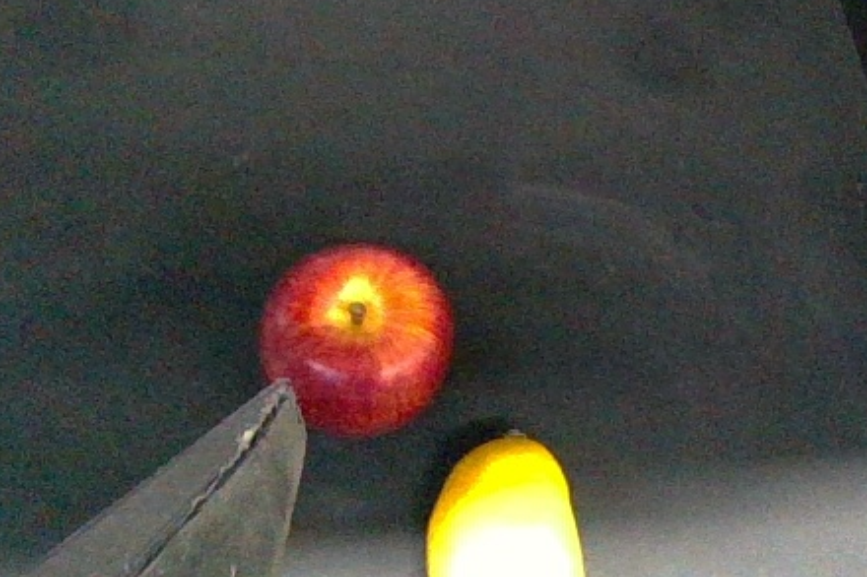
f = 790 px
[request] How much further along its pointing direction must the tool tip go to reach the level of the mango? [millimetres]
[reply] 106mm
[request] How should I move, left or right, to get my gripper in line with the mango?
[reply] left
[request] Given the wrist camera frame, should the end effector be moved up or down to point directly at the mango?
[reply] down
